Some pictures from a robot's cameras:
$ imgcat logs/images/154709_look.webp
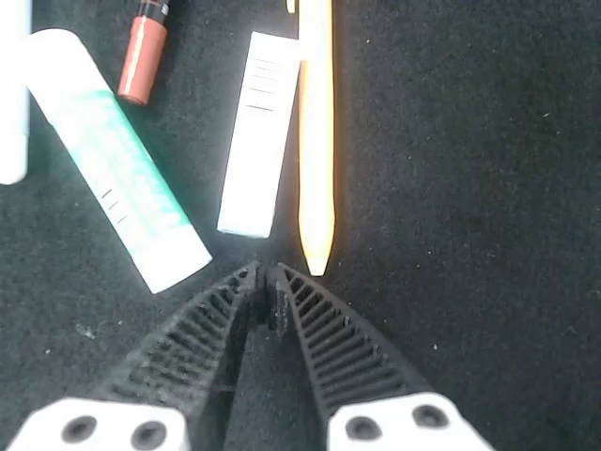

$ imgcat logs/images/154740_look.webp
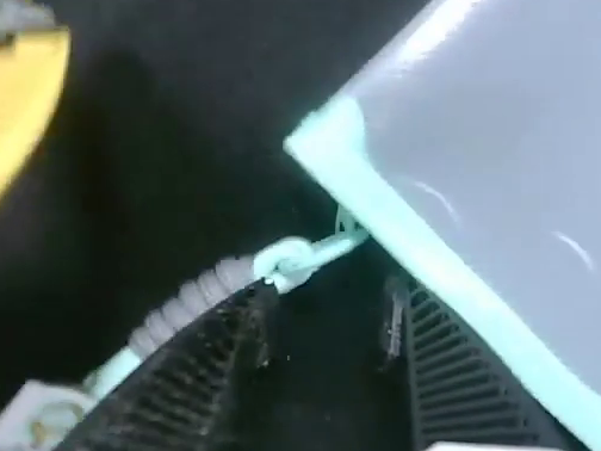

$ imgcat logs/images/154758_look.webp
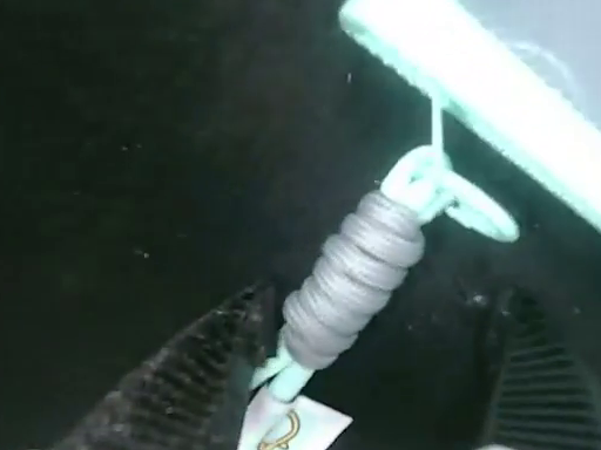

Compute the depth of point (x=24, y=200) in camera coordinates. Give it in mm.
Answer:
Depth: 124 mm.
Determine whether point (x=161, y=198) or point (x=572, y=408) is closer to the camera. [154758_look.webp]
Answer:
It looks like point (x=572, y=408) is nearer.
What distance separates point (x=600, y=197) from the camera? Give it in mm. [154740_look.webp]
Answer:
Approximately 134 mm.
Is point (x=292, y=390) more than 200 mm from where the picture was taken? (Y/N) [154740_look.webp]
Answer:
N.
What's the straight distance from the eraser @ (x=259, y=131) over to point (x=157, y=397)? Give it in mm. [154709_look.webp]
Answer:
I get 90 mm.
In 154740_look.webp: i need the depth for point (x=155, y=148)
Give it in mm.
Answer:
Depth: 146 mm.
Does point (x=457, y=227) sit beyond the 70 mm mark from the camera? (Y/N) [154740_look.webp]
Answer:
Y.
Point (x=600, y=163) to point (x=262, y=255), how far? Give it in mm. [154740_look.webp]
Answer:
approx 87 mm
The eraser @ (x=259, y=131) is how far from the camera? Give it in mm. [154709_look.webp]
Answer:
Looks like 144 mm.
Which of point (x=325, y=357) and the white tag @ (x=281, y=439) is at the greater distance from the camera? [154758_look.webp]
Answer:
the white tag @ (x=281, y=439)
